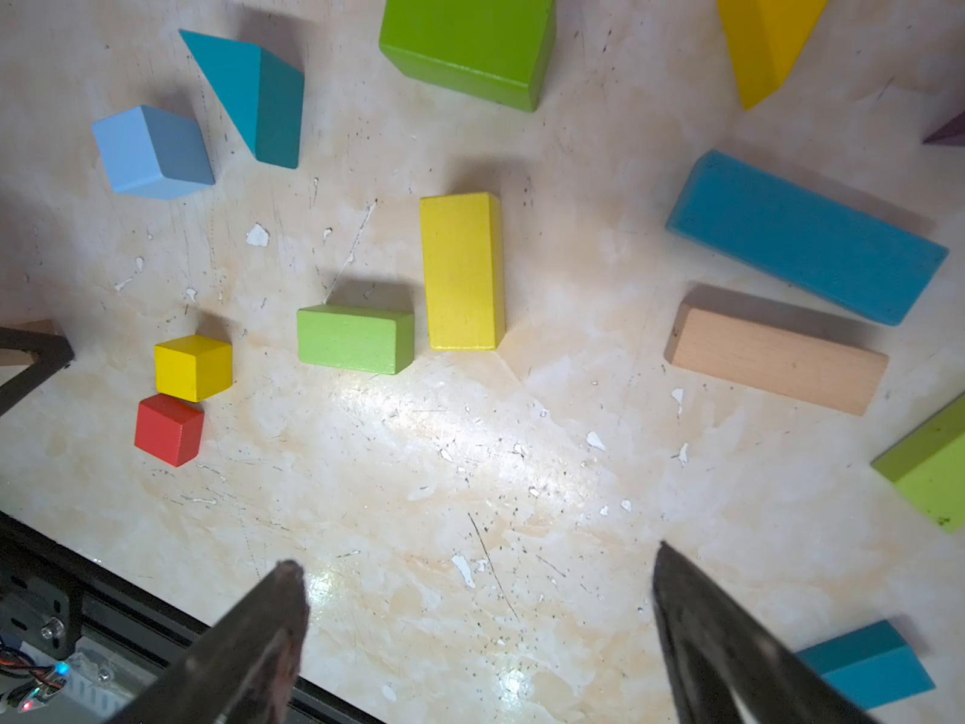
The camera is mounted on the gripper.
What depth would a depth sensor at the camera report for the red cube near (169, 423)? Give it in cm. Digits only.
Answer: 23.3
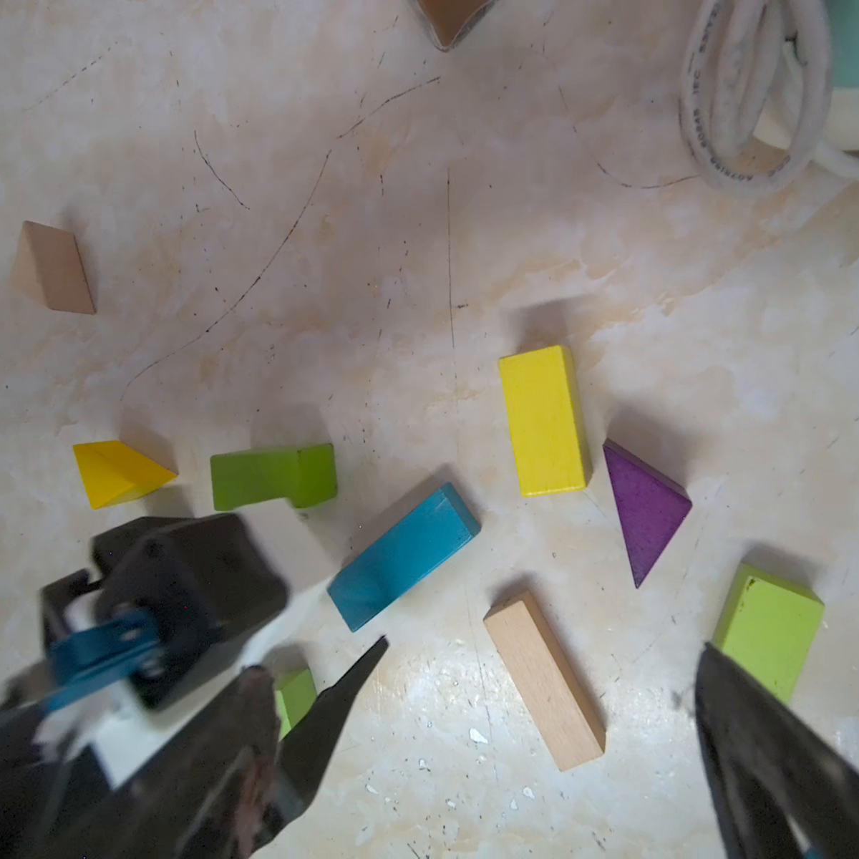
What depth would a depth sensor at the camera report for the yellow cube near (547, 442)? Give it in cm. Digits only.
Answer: 21.2
